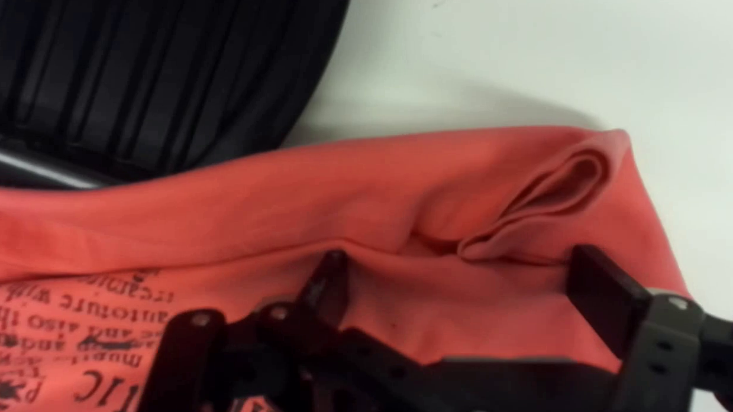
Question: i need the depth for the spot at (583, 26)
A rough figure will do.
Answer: Around 161 mm.

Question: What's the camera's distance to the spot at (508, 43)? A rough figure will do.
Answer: Around 159 mm.

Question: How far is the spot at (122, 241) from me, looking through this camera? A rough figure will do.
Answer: Around 139 mm.

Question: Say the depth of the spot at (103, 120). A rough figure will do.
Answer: Around 147 mm.

